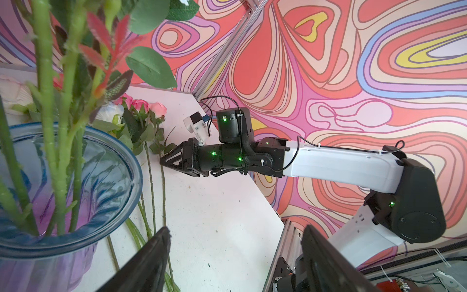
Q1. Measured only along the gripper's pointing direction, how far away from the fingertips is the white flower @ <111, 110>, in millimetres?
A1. 306 mm

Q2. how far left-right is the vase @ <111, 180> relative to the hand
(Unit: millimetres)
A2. left: 121 mm

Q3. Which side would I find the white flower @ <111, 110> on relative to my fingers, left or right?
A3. left

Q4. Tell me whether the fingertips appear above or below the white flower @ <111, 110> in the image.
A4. below

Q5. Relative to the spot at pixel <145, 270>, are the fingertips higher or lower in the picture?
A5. higher

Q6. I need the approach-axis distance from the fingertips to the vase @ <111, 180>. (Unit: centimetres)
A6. 7 cm

